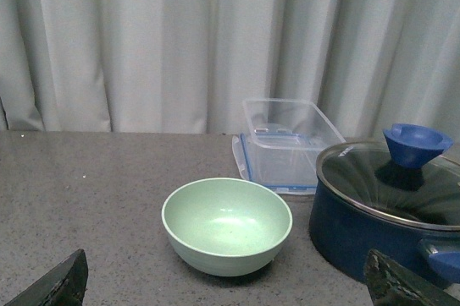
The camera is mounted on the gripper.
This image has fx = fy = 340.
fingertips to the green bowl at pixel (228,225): 32 cm
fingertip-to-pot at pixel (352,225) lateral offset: right 15 cm
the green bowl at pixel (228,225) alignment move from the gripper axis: right 4 cm, down 18 cm
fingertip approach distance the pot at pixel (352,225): 19 cm
